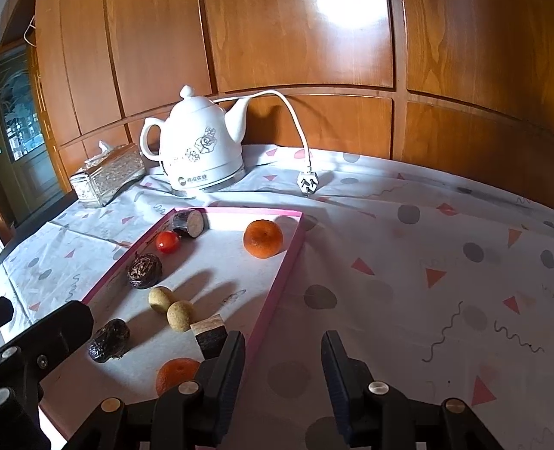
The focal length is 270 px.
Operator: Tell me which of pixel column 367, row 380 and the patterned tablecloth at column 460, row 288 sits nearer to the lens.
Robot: pixel column 367, row 380
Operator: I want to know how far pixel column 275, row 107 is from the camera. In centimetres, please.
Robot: 50
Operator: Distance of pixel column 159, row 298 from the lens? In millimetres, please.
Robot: 216
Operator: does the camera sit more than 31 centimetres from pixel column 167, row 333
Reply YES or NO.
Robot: NO
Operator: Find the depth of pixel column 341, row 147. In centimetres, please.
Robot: 49
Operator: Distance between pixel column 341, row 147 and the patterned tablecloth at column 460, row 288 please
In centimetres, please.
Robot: 35
